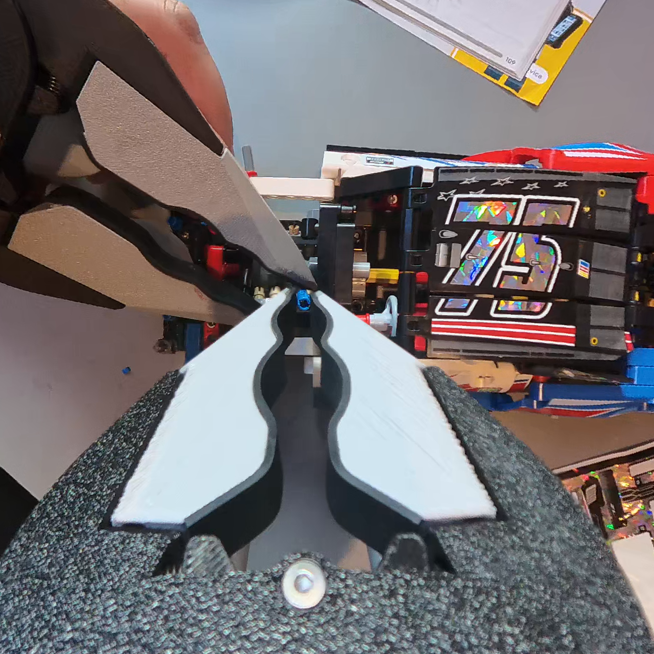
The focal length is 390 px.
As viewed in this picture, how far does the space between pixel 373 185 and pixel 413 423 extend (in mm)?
115

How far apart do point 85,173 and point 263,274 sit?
0.078 m

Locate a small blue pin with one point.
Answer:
(302, 301)

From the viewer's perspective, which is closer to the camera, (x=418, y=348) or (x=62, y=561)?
(x=62, y=561)

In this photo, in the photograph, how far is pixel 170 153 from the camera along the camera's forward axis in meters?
0.121

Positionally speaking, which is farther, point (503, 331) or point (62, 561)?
point (503, 331)

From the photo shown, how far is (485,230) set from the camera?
152mm

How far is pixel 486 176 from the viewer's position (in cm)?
15.2

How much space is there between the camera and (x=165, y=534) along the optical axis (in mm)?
59

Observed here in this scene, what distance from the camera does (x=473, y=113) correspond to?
222mm

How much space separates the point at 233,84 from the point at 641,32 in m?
0.223

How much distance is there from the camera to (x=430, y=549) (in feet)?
0.201

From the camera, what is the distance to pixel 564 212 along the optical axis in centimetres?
15.4

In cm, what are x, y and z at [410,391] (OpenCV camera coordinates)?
(1.9, 1.5, 9.1)

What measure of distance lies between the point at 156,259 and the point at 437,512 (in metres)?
0.121

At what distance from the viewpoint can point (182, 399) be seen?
0.279ft

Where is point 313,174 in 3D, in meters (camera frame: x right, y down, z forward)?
(-0.009, -0.086, 0.221)
